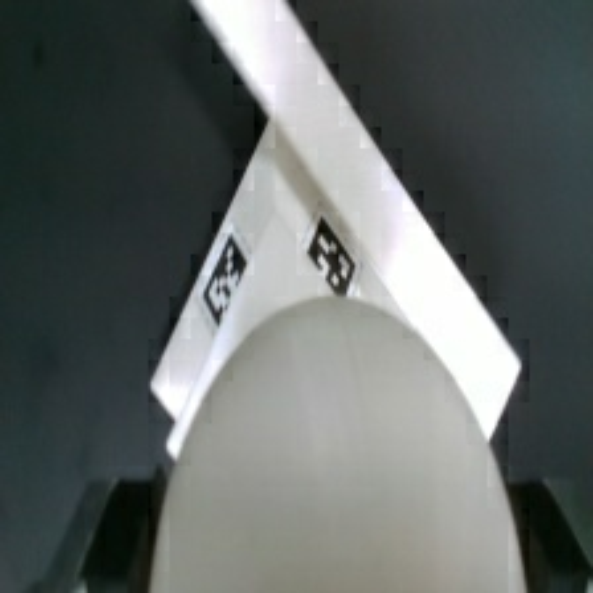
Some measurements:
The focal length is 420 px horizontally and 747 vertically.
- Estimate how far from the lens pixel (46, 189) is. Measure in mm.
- Roughly 188 millimeters.
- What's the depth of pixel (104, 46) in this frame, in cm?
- I'd estimate 18.5 centimeters.
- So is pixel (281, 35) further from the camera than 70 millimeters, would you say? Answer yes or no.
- Yes.
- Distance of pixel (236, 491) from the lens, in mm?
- It's about 68 millimeters away.
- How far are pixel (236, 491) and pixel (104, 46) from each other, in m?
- roughly 0.160 meters
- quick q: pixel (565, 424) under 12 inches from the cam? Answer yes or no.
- Yes.
